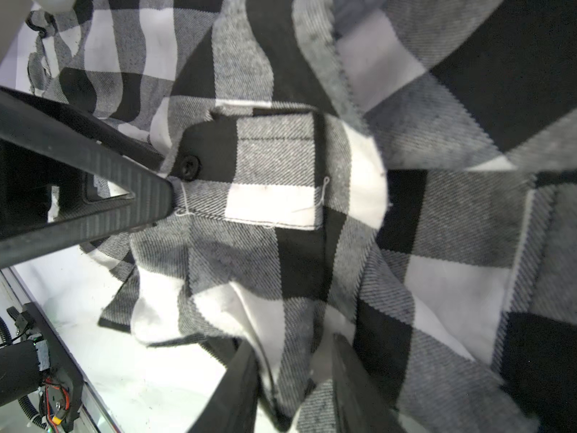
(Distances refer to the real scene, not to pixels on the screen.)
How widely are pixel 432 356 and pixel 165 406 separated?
217 millimetres

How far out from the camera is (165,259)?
0.105 metres

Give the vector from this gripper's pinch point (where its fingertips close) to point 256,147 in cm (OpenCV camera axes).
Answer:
(-1.4, -7.5, 0.4)

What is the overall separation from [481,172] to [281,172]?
2.79 inches

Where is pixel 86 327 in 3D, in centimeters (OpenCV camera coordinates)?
(-22.8, 11.7, 28.1)

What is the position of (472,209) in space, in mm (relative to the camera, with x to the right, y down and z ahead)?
(65, -2, 84)

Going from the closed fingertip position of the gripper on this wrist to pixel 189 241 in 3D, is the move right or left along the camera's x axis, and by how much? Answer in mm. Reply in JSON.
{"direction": "left", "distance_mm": 42}

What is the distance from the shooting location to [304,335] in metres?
0.085

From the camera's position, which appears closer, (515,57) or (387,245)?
(515,57)

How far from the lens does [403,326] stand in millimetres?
81

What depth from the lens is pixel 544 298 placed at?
7.1 centimetres

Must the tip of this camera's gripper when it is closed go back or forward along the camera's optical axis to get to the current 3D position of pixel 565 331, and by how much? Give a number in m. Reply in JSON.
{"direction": "back", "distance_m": 0.026}

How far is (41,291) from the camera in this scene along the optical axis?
1.197ft

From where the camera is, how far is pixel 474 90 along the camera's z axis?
6.9 centimetres

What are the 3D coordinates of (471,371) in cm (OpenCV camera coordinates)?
(5.8, 4.6, 7.6)

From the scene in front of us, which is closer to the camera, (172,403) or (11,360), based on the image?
(172,403)

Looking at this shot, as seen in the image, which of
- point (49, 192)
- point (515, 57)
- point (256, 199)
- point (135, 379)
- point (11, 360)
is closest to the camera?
point (515, 57)

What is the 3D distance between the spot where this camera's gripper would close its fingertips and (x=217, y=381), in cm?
10.5

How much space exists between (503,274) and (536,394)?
35 millimetres

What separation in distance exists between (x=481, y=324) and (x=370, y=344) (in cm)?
3.8

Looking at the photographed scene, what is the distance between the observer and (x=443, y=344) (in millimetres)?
79

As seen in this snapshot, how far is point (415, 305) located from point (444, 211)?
0.110 ft

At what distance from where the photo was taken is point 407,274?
0.095m

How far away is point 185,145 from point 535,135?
0.127m

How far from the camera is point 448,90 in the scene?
72mm

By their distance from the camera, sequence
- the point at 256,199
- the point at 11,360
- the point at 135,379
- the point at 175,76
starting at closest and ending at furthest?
the point at 256,199 < the point at 175,76 < the point at 135,379 < the point at 11,360
